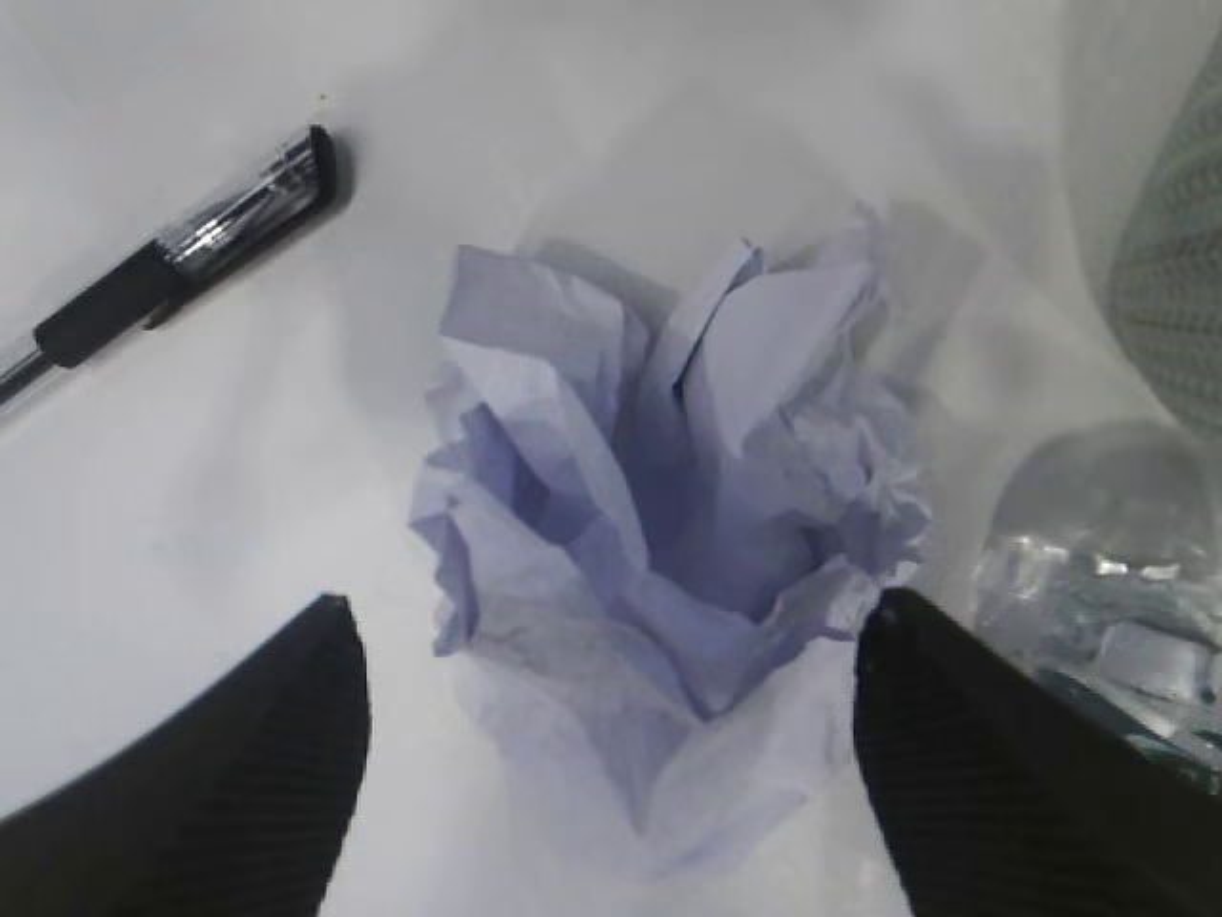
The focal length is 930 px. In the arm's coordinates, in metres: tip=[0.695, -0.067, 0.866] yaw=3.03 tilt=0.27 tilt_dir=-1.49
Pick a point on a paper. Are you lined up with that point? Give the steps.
Paper: pixel (722, 472)
Spot straight below the gripper: (616, 492)
Error right in the picture ~ 0.018 m
Error up in the picture ~ 0.010 m
Picture right, in the arm's axes = (cos(yaw), sin(yaw)) = (cos(3.03), sin(3.03)) = (-0.994, 0.111)
Picture up, in the arm's axes = (-sin(yaw), cos(yaw)) = (-0.111, -0.994)
Move = error right * picture right + error up * picture up = 0.018 * (-0.994, 0.111) + 0.010 * (-0.111, -0.994) = (-0.019, -0.008) m
Goal = tip + move = (0.695, -0.067) + (-0.019, -0.008) = (0.676, -0.075) m
Length of the move = sqrt((-0.019)**2 + (-0.008)**2) = 0.021 m
Lined up (within 0.02 m)? 0.021 >= 0.02, so no
